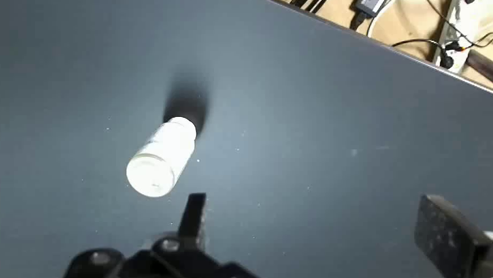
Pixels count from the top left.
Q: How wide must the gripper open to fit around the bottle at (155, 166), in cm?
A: 4.7
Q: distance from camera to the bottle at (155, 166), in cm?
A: 38.5
